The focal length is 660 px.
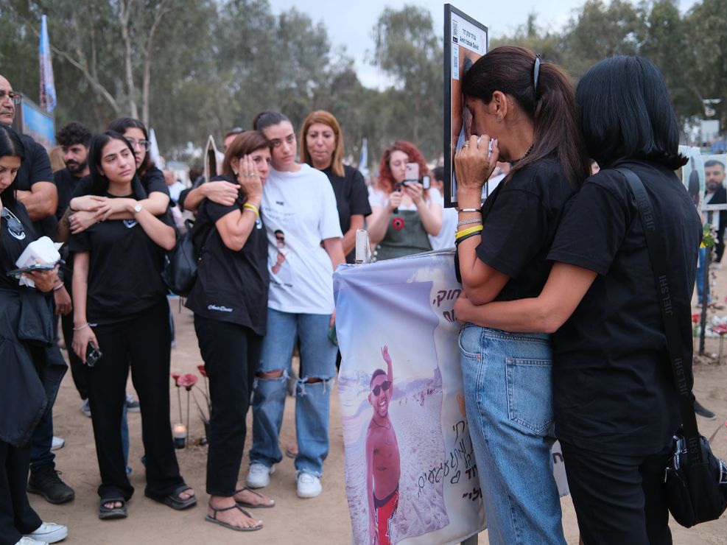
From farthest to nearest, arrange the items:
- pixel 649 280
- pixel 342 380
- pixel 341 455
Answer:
pixel 341 455, pixel 342 380, pixel 649 280

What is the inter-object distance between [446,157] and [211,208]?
1.77 m

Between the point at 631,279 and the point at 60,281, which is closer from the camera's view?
the point at 631,279

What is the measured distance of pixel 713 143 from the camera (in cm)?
3126

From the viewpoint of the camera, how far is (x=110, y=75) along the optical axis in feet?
99.6

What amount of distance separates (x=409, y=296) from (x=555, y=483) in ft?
2.63

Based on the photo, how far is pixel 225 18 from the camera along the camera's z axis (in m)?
40.9

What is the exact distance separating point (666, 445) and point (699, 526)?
2.16 meters

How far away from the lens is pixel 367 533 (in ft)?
7.71

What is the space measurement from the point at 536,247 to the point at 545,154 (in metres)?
0.29

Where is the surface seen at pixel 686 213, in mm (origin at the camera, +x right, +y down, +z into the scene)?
(967, -176, 2000)

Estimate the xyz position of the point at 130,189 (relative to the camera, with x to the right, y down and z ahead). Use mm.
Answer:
(-1361, -483, 3850)

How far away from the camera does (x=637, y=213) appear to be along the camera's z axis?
6.28ft

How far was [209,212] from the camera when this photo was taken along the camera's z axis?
12.2 feet

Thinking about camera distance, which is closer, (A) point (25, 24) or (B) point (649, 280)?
(B) point (649, 280)

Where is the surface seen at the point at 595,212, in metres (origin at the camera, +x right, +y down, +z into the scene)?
(0.66, -0.17, 1.89)

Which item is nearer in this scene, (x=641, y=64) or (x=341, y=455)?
(x=641, y=64)

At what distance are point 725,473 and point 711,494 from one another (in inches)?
4.3

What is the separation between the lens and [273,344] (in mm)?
4060

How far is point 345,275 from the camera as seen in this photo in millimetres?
2408

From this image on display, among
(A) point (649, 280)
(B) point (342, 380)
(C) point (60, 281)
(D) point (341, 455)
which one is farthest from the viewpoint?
(D) point (341, 455)

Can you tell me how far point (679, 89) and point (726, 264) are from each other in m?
23.6

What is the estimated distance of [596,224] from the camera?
1885mm
